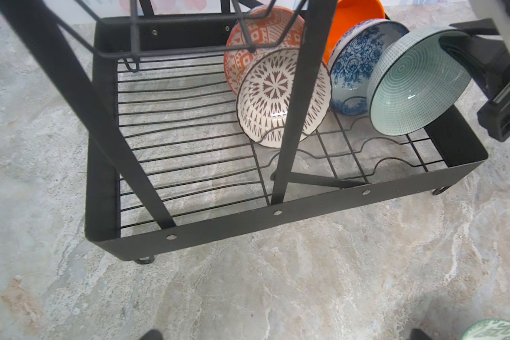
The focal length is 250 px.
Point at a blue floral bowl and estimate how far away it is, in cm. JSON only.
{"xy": [359, 49], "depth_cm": 34.7}
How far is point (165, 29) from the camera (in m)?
0.33
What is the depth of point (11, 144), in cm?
29.2
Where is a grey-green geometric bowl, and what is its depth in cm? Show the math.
Pixel: (418, 81)
Opposite edges: (413, 30), (422, 127)
Size in the image = √((422 - 413)² + (127 - 30)²) = 97 px
Physical size ≈ 11.1 cm
Depth = focal length · physical size / size in the image = 250 · 11.1 / 97 = 28.6 cm
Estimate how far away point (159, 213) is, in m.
0.19
